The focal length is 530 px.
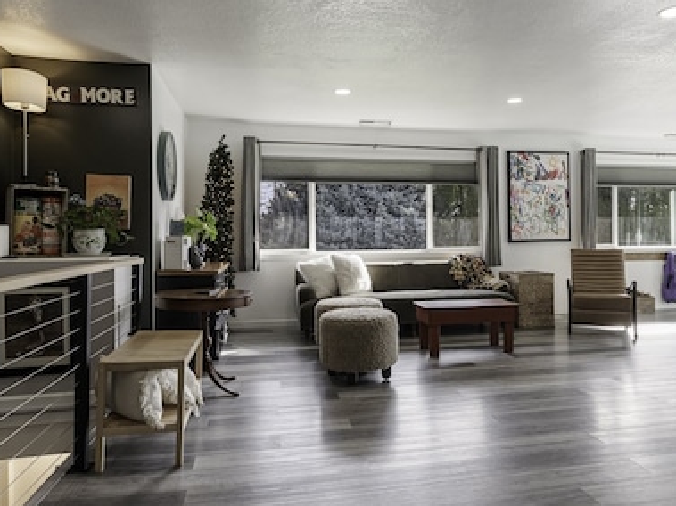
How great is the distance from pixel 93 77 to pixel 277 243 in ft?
10.1

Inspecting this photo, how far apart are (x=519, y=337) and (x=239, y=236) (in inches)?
137

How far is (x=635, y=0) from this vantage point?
2.89 meters

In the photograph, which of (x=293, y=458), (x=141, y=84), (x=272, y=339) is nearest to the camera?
(x=293, y=458)

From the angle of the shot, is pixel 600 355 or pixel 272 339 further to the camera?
pixel 272 339

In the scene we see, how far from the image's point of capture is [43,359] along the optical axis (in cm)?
387

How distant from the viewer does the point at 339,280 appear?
6064mm

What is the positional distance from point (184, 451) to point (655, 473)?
236 centimetres

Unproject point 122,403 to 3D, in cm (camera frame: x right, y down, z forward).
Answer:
(-105, 74, 276)

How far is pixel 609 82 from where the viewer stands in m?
4.64

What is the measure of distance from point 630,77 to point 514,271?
2823 millimetres

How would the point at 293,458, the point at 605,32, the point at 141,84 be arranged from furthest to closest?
the point at 141,84 → the point at 605,32 → the point at 293,458

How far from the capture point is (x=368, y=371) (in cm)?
407

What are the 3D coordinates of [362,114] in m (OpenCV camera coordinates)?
(0.30, -1.59, 6.04)

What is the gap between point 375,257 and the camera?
6972 millimetres

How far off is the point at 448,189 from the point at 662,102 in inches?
110

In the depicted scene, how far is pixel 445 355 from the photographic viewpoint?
16.3 ft

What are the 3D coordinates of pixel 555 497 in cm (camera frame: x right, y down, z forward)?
(94, 106, 225)

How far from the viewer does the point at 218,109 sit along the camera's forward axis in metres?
5.94

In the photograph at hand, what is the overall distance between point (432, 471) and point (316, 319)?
305cm

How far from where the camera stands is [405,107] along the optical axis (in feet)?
18.6

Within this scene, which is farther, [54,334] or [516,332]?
[516,332]

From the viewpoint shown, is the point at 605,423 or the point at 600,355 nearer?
the point at 605,423
